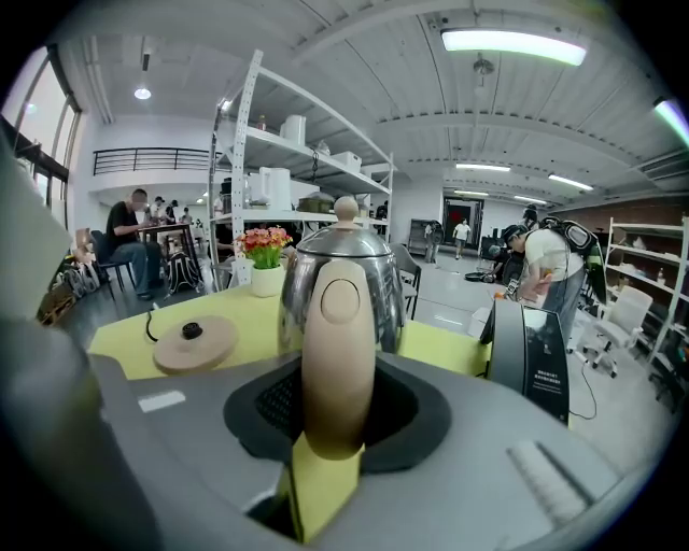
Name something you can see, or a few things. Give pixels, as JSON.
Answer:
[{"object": "kettle", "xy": [343, 283]}]

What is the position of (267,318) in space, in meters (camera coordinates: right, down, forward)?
(-0.162, 0.104, 0.331)

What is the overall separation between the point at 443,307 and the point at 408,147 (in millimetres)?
3538

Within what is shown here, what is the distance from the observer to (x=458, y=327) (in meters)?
1.54

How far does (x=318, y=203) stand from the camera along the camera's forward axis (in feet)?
3.82

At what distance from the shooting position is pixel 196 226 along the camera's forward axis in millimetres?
4621

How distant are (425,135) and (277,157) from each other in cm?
321.6

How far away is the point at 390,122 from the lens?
224.8 cm

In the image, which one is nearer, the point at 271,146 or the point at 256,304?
the point at 256,304

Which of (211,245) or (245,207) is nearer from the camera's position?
(245,207)

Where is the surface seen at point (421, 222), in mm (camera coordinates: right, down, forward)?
(2552, -1544, 4827)

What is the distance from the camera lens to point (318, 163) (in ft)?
3.55

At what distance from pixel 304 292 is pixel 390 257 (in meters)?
0.08

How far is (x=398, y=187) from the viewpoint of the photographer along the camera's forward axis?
5.02m

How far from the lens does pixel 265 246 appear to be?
1.345 ft

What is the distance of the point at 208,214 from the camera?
0.96m

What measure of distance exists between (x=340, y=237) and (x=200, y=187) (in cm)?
714.8

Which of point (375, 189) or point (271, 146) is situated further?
point (375, 189)
